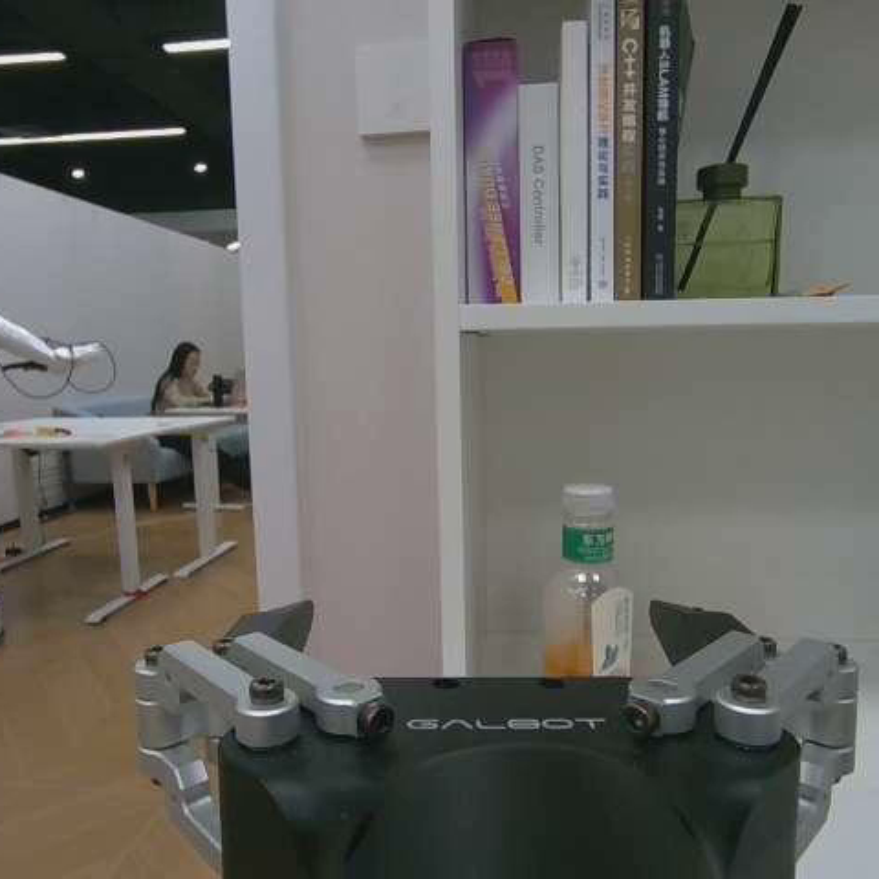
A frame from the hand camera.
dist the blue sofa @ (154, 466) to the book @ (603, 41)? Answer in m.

4.998 m

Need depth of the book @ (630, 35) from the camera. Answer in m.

0.529 m

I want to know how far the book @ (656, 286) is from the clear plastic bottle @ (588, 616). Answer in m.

0.259 m

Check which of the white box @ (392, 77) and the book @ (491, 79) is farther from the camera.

the white box

